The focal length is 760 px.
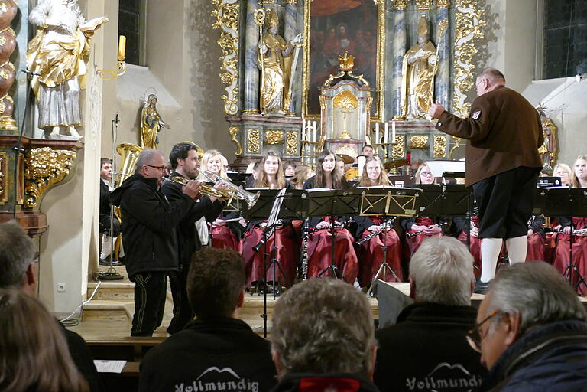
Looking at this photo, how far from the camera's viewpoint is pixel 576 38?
16.3 m

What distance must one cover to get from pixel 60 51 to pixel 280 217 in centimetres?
258

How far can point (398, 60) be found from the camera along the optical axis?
1633 cm

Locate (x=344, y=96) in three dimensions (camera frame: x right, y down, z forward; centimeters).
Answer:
(107, -209, 1591)

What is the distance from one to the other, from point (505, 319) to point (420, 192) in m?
5.15

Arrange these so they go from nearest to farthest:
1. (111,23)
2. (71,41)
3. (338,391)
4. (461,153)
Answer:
(338,391) < (71,41) < (111,23) < (461,153)

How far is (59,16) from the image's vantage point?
705cm

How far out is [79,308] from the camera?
7.41 metres

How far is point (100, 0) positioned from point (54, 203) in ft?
8.07

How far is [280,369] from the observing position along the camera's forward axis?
1.94 meters

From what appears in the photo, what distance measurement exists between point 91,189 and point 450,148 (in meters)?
10.1

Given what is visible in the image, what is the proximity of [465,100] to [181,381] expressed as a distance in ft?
49.9

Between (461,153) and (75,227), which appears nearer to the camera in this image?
(75,227)

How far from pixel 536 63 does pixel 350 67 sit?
14.3 feet

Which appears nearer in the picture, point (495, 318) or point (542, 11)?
point (495, 318)

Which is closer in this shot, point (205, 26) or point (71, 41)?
point (71, 41)

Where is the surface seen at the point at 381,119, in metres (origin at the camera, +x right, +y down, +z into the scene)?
(1.90, -1.65, 16.42)

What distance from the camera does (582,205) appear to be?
23.6ft

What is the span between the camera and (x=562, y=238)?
28.0 ft

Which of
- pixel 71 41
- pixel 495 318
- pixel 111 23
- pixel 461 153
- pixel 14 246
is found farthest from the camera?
pixel 461 153

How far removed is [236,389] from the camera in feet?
8.73

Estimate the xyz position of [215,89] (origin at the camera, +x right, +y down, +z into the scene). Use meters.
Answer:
(-1.68, -2.29, 16.42)

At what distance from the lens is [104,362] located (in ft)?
11.9
